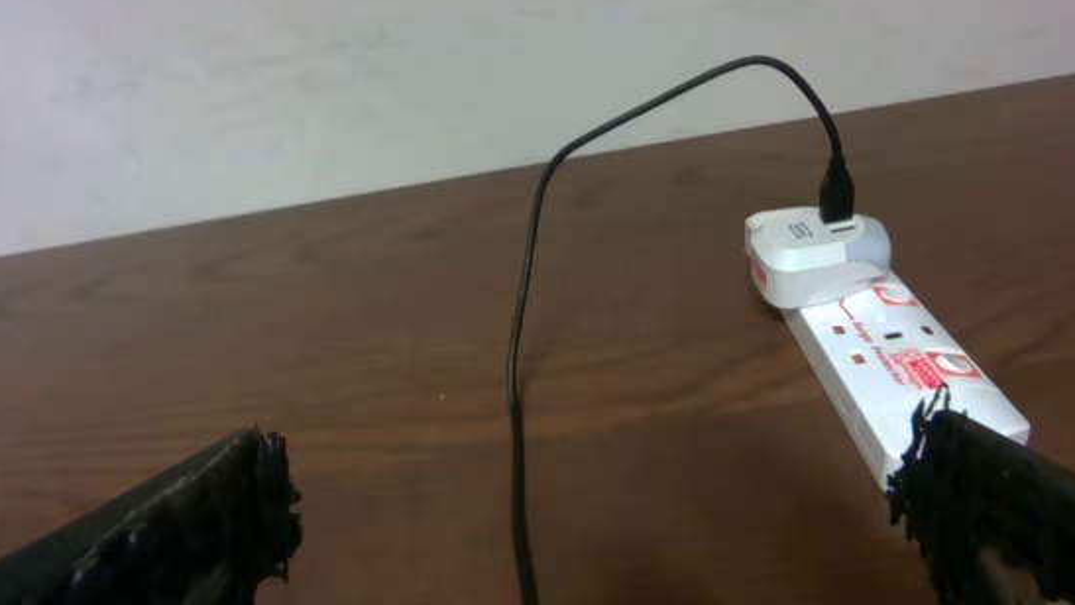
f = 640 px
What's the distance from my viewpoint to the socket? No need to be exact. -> 303 millimetres
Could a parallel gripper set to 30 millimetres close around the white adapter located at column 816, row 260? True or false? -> false
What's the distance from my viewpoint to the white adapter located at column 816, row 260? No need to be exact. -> 329 millimetres
